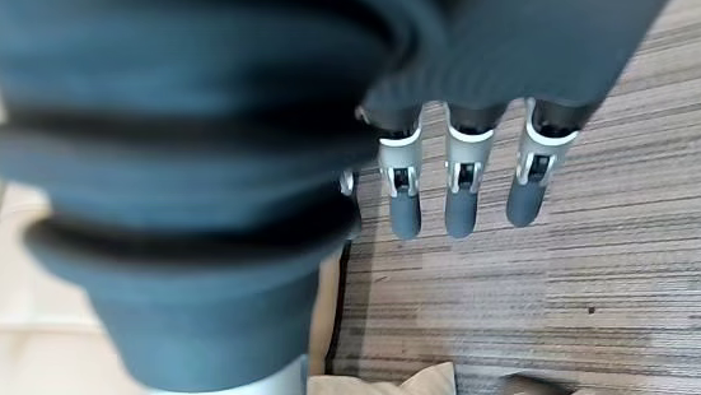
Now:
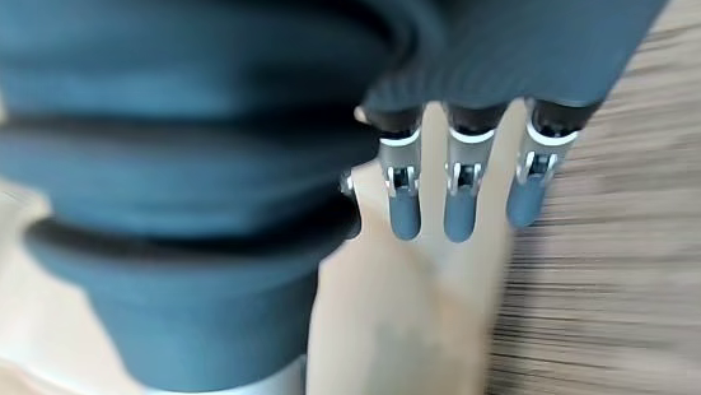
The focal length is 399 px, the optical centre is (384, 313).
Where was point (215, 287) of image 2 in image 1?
on the gripper
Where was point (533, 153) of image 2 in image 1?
on the gripper
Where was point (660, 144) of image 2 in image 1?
hidden
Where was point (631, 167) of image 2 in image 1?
[433, 125]
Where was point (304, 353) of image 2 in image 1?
on the gripper
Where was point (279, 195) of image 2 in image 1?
on the gripper
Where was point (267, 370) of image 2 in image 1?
on the gripper
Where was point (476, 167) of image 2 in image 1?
on the gripper
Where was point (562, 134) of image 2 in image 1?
on the gripper
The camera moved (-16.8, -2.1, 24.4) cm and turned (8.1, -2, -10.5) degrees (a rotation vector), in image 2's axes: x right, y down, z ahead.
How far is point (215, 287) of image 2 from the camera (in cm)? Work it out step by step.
Match in image 1: it moves with the camera, so can't triangulate
Depth by eye ~ 5.5 cm
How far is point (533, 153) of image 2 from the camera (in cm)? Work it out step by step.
Match in image 1: it moves with the camera, so can't triangulate
Depth by eye ~ 13.0 cm
